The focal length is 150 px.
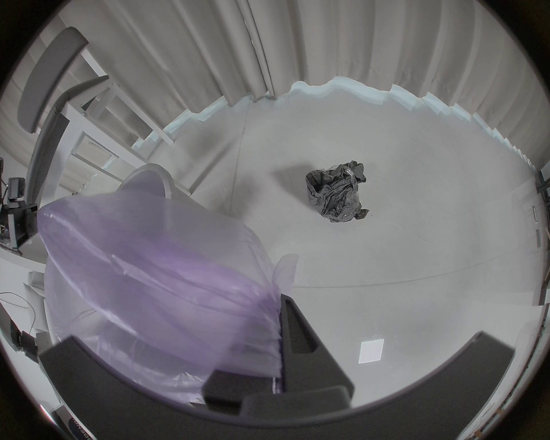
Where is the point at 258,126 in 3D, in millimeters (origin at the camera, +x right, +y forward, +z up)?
(-57, 469, 331)

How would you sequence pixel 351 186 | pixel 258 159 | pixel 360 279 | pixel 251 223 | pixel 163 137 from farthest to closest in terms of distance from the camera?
1. pixel 163 137
2. pixel 258 159
3. pixel 251 223
4. pixel 360 279
5. pixel 351 186

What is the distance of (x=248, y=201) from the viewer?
1.275ft

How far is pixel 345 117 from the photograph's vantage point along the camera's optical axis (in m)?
0.406

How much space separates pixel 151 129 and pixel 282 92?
0.779 m

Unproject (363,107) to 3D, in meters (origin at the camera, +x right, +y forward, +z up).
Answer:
(0.323, 0.406, 0.407)

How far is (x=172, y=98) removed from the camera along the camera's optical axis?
51.9cm

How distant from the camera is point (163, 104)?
1.692 feet

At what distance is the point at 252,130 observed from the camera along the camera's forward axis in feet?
1.539

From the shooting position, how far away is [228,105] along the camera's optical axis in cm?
56.4

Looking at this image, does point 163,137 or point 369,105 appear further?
point 163,137

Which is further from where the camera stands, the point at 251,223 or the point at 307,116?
the point at 307,116

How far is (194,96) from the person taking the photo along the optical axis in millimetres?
488

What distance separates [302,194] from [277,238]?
0.126 m

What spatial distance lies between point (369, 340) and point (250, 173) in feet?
1.711

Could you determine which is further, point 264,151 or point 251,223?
point 264,151

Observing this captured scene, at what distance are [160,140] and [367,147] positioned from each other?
962 mm

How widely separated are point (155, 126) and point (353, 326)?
0.952m

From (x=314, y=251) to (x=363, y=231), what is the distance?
12.3 cm

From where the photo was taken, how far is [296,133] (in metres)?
0.423

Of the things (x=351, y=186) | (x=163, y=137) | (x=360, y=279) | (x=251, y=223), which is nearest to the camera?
(x=351, y=186)

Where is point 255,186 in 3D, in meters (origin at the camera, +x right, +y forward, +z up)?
(-0.052, 0.397, 0.092)

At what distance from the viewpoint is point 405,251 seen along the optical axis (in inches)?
10.55
